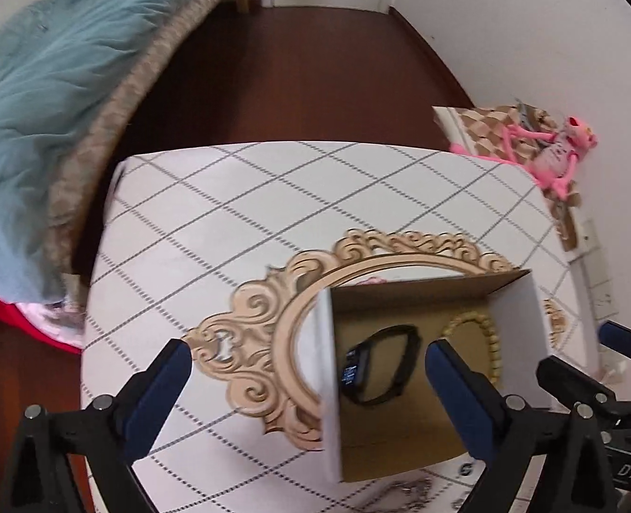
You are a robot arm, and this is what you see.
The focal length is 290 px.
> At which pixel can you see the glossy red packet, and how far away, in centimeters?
This image doesn't seem to have a glossy red packet in it.
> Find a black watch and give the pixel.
(377, 371)
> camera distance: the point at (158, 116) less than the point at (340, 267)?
no
